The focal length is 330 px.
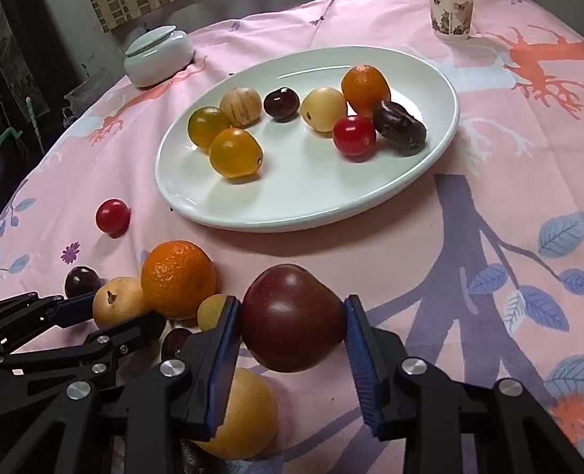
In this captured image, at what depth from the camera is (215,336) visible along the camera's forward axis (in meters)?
0.09

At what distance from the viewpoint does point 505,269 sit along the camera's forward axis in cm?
15.5

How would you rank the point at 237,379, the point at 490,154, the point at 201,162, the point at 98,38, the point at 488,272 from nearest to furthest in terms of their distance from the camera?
the point at 237,379, the point at 488,272, the point at 490,154, the point at 201,162, the point at 98,38

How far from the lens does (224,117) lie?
27.7cm

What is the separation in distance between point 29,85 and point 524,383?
6.461ft

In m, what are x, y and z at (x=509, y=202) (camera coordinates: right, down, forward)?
(0.140, -0.021, 0.178)

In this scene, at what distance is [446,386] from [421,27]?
1.594 feet

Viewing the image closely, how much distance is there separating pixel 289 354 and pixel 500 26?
0.51 m

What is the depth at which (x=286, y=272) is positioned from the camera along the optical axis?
0.12m

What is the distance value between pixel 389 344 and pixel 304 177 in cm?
17.0

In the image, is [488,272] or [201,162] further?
[201,162]

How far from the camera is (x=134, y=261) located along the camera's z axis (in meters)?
0.24

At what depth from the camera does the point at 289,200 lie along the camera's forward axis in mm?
227

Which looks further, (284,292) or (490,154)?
(490,154)

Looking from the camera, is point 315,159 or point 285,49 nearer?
point 315,159

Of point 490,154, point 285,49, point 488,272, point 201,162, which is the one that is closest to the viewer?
point 488,272

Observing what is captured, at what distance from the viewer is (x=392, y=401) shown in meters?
0.07

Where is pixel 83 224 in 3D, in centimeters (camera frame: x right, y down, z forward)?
(-22.0, -1.1, 29.8)

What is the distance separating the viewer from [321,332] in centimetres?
10.5

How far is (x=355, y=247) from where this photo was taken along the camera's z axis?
0.642ft

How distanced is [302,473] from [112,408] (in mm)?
102

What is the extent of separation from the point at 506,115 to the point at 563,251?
0.453ft

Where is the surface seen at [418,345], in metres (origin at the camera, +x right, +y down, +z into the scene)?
(0.062, 0.054, 0.148)
